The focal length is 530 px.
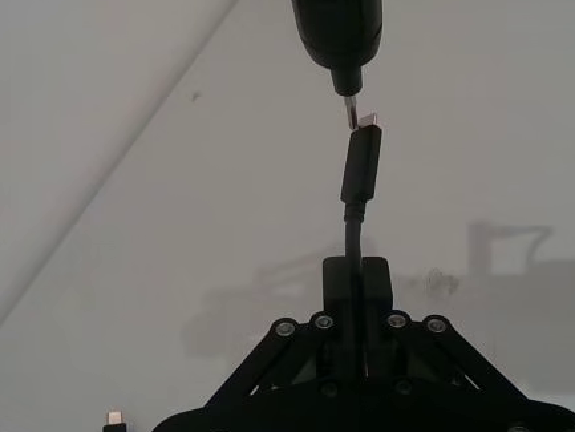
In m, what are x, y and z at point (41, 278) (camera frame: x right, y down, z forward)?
(-0.186, 0.047, 0.416)

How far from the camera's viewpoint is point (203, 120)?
436 mm

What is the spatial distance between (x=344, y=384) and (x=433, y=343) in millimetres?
36

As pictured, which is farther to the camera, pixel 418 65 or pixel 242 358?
pixel 418 65

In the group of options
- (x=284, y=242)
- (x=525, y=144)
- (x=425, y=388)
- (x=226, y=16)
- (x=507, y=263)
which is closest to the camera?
(x=425, y=388)

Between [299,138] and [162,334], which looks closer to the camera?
[162,334]

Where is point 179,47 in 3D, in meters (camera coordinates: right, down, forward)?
(-0.098, -0.156, 0.493)

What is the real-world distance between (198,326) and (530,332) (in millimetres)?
190

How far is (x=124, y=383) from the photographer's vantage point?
0.327 meters

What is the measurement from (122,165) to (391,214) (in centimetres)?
24.8

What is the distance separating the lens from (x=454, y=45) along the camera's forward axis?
1.169ft

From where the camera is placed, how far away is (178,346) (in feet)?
1.061

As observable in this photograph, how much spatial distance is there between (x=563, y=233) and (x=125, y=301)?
27.6 cm

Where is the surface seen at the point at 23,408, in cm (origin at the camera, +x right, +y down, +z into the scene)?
(-16.9, 12.4, 35.3)

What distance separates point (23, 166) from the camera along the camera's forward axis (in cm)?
40.6

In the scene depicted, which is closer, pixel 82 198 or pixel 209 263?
pixel 209 263

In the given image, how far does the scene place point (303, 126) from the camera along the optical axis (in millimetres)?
380

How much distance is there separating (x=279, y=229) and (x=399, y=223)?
0.079 metres

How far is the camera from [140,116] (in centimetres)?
47.7

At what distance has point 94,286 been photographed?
1.264ft

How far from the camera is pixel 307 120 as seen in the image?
38.1 cm

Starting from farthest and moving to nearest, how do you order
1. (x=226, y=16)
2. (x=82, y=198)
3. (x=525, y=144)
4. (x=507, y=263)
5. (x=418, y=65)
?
(x=226, y=16), (x=82, y=198), (x=418, y=65), (x=525, y=144), (x=507, y=263)

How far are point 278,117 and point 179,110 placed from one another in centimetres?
10.6
